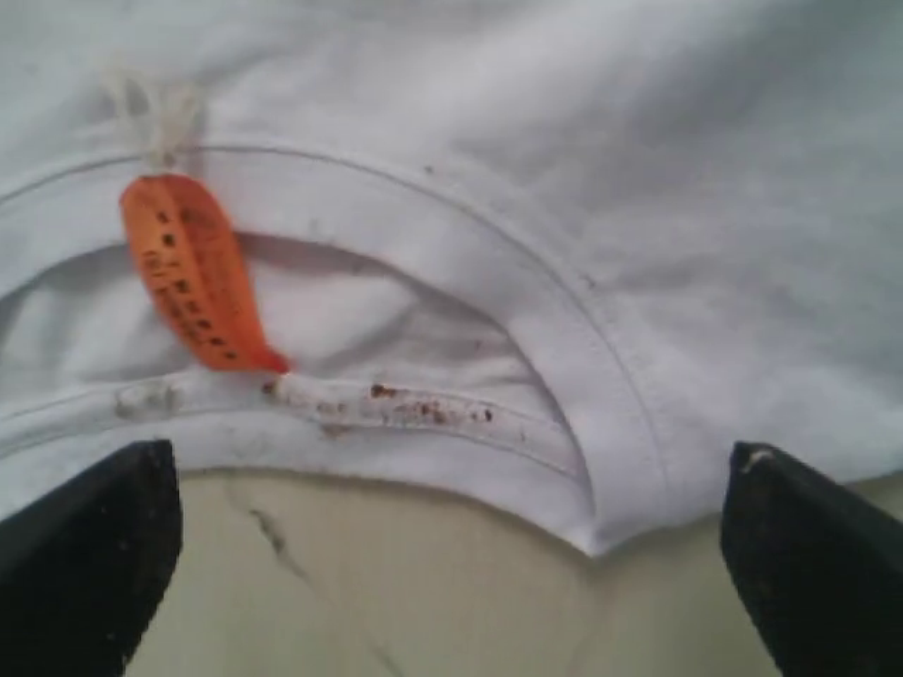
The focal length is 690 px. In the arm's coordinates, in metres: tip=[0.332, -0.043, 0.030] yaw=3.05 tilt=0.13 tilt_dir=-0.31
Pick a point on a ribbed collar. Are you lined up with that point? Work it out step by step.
Ribbed collar: pixel (467, 267)
Where the gripper would land: (479, 389)
Offset right in the image ≈ -0.003 m
Offset up in the image ≈ 0.029 m
Image right, in the arm's axes = (cos(yaw), sin(yaw)) = (cos(3.05), sin(3.05)) = (-0.996, 0.091)
Image up, in the arm's axes = (-sin(yaw), cos(yaw)) = (-0.091, -0.996)
Move = offset right × image right + offset up × image up = -0.003 × (-0.996, 0.091) + 0.029 × (-0.091, -0.996) = (0.000, -0.029) m
Target = tip + move = (0.332, -0.043) + (0.000, -0.029) = (0.332, -0.072) m
Distance to move = √(0.000² + (-0.029)²) = 0.029 m
Lined up (within 0.02 m)? 0.029 ≥ 0.02, so no
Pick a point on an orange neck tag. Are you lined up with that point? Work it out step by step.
Orange neck tag: pixel (192, 275)
Where the gripper would land: (479, 389)
Offset right in the image ≈ -0.058 m
Offset up in the image ≈ 0.029 m
Image right, in the arm's axes = (cos(yaw), sin(yaw)) = (cos(3.05), sin(3.05)) = (-0.996, 0.091)
Image up, in the arm's axes = (-sin(yaw), cos(yaw)) = (-0.091, -0.996)
Move = offset right × image right + offset up × image up = -0.058 × (-0.996, 0.091) + 0.029 × (-0.091, -0.996) = (0.055, -0.034) m
Target = tip + move = (0.332, -0.043) + (0.055, -0.034) = (0.387, -0.077) m
Distance to move = √(0.055² + (-0.034)²) = 0.065 m
Lined up (within 0.02 m)? 0.065 ≥ 0.02, so no
